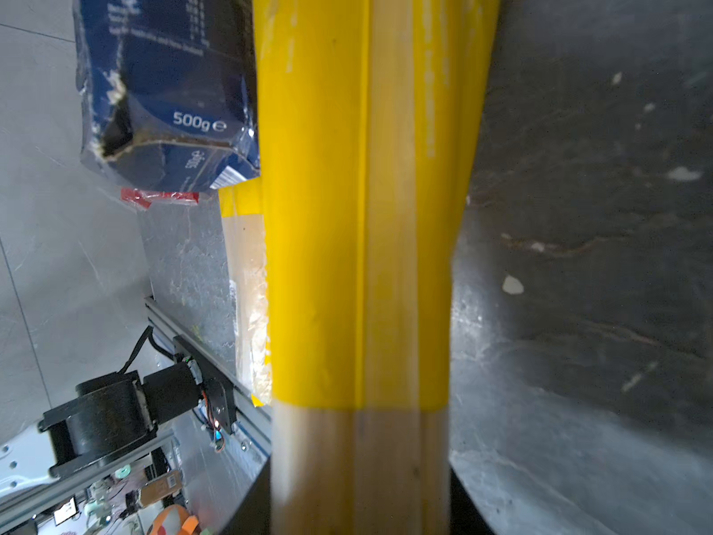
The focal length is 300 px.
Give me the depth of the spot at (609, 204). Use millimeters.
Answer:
93 mm
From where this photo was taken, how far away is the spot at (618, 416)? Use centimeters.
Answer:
10.2 cm
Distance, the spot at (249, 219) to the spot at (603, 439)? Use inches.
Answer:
8.0 in
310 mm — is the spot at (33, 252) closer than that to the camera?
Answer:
No
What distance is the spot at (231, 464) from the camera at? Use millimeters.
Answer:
417 mm
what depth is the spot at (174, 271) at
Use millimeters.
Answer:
446 mm
